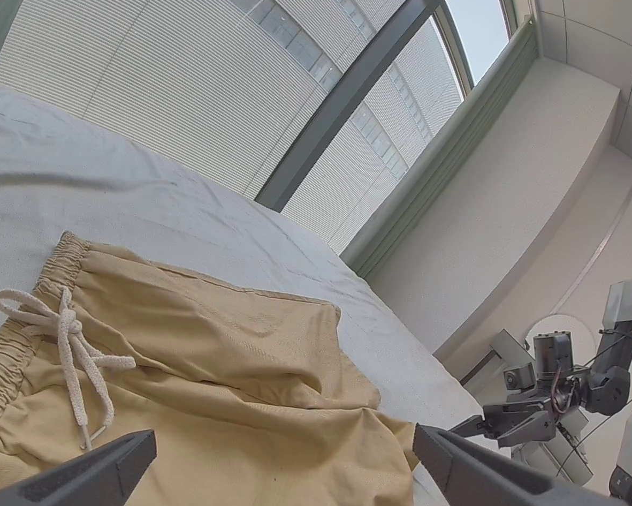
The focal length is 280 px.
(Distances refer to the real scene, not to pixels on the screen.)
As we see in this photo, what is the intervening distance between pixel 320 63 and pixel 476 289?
5.468 feet

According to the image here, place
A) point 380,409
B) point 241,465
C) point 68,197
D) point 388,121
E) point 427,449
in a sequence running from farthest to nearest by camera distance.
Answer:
1. point 388,121
2. point 380,409
3. point 68,197
4. point 241,465
5. point 427,449

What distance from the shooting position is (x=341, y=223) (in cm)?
189.4

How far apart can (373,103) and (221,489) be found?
173.0 centimetres

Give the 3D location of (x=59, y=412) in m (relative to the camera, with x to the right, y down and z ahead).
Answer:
(-0.148, 0.088, 0.101)

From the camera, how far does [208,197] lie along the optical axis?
2.641ft

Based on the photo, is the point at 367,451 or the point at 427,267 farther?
the point at 427,267

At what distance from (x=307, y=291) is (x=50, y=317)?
21.97 inches

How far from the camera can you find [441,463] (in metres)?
0.07

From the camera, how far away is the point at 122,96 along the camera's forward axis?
2.811 ft

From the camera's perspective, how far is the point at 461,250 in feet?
6.25

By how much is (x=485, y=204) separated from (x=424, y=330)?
101.7 centimetres

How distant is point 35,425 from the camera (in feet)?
0.27

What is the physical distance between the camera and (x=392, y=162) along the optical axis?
1834 mm

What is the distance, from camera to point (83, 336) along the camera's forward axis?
0.14 meters

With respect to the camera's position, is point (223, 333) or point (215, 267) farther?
point (215, 267)

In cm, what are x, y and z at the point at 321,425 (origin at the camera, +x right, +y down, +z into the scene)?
(0.9, 16.4, 23.6)

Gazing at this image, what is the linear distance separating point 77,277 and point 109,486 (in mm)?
188

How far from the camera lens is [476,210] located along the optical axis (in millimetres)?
1926

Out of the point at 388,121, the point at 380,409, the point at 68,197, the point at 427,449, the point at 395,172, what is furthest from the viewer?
the point at 395,172

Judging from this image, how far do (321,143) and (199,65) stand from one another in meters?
0.68

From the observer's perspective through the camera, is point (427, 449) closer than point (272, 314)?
Yes

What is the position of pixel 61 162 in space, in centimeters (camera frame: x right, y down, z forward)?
(-44.2, -18.2, 36.7)
